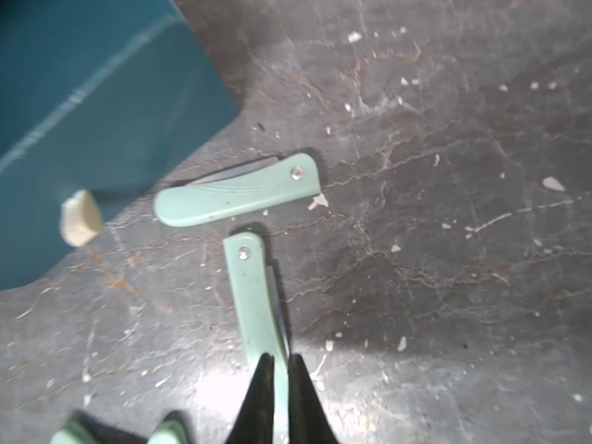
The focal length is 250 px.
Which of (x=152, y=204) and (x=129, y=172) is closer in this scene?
(x=129, y=172)

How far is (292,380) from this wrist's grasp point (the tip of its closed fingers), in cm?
1.6

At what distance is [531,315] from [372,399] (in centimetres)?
8.5

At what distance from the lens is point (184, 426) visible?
5.52 inches

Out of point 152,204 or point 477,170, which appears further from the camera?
point 152,204

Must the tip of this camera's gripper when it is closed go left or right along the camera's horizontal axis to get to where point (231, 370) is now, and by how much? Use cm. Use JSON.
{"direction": "left", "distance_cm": 3.2}

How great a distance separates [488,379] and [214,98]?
184mm

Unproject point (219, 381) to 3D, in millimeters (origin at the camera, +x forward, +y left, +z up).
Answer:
(139, 44, -84)

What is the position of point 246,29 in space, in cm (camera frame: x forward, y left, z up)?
(15.2, 3.1, 11.1)

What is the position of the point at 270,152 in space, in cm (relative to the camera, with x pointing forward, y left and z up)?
(14.5, 1.6, 3.8)

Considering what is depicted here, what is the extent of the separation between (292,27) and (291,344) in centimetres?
17.1

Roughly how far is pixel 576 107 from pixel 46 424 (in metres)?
0.34

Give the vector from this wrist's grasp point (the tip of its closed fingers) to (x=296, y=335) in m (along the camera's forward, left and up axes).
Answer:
(0.041, -0.004, -0.007)

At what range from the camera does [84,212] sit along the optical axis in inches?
4.53

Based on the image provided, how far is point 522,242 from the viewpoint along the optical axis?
0.414 feet

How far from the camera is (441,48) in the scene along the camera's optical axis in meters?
0.14

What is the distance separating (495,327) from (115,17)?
27.7 centimetres

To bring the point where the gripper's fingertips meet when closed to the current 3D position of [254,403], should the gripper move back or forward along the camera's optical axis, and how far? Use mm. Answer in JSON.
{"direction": "back", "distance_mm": 25}

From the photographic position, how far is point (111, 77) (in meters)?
0.09

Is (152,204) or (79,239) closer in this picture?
(79,239)

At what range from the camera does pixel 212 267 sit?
0.14 metres

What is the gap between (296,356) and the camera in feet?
0.31

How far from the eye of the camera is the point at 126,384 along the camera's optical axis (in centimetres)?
14.7

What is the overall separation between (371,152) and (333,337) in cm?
9.5

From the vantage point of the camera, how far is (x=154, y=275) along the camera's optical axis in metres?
0.15
